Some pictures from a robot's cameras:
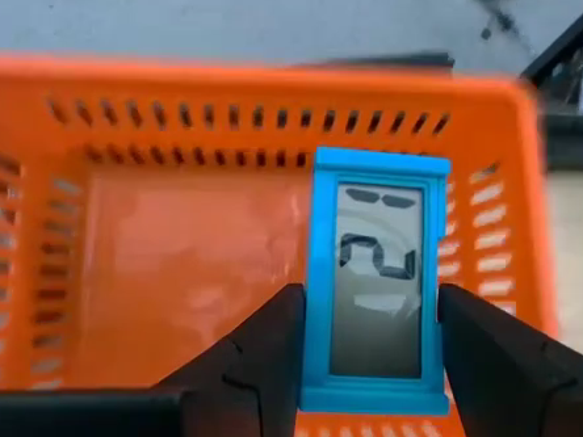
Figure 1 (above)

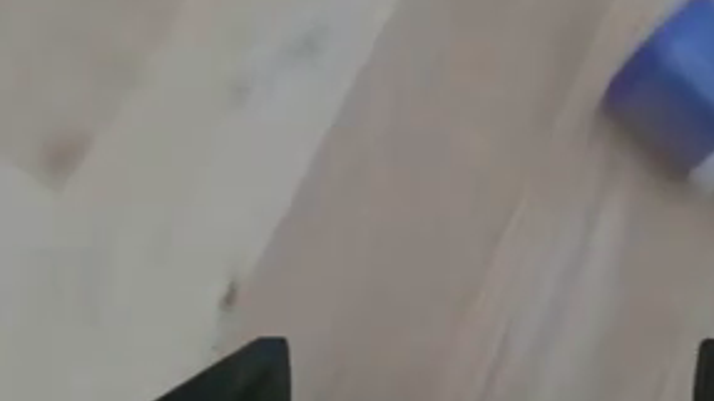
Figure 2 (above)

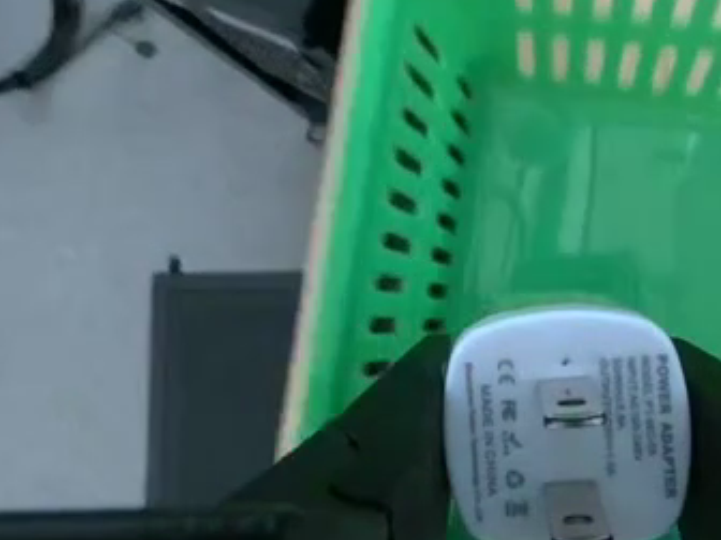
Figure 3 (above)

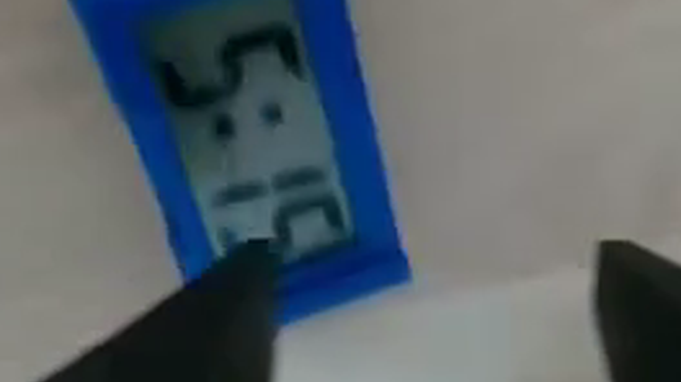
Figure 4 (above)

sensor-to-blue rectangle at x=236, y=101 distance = 11.0 cm.
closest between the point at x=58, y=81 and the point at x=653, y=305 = The point at x=653, y=305.
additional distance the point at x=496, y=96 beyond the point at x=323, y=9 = 2.7 cm.
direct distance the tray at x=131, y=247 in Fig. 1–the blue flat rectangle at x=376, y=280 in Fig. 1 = 9.6 cm.
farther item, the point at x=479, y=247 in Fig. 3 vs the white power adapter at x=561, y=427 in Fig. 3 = The point at x=479, y=247 in Fig. 3.
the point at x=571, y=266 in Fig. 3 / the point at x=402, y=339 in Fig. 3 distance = 4.4 cm.
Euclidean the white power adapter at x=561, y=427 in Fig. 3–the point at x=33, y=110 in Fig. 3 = 127.1 cm.
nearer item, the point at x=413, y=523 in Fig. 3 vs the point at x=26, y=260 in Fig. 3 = The point at x=413, y=523 in Fig. 3.
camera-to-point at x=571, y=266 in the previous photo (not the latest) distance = 13.9 cm.
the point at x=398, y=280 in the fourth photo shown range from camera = 13.3 cm.
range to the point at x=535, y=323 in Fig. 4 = 16.1 cm.
